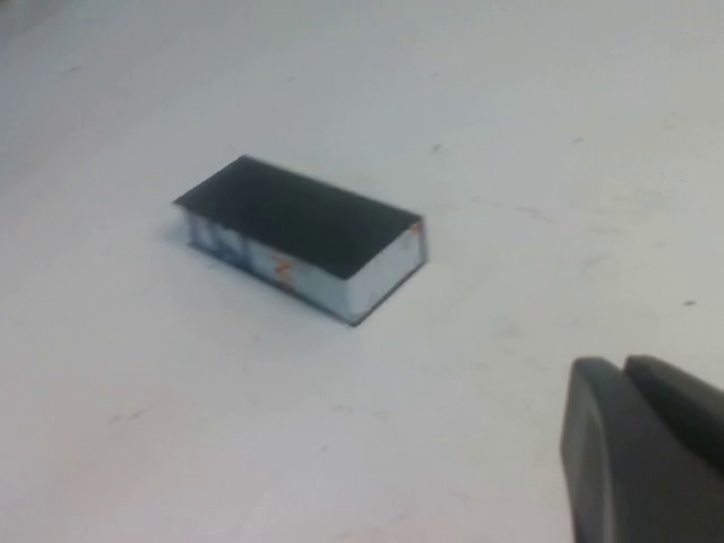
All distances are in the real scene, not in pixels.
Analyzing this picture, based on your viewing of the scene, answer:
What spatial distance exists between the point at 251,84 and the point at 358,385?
0.415 m

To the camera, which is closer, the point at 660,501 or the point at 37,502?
the point at 660,501

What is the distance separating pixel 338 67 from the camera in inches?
27.11

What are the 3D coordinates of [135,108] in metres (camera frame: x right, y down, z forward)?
(-0.223, -0.177, 0.686)

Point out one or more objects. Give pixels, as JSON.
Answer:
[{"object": "case", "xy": [301, 234]}]

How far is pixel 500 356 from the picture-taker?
1.243 feet

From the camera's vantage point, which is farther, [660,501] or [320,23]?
[320,23]

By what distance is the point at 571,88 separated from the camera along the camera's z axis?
0.585 meters

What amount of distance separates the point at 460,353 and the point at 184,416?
6.23 inches

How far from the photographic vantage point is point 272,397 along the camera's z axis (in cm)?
38.4

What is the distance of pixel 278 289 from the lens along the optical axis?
0.452 meters

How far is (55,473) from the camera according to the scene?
0.369m

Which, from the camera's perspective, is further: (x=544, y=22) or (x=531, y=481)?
(x=544, y=22)

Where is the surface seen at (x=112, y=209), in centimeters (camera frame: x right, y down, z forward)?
(-20.2, -6.2, 56.4)

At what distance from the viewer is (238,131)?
619 millimetres

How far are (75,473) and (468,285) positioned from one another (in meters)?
0.247

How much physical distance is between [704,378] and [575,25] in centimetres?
45.3

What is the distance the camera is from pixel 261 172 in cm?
50.2
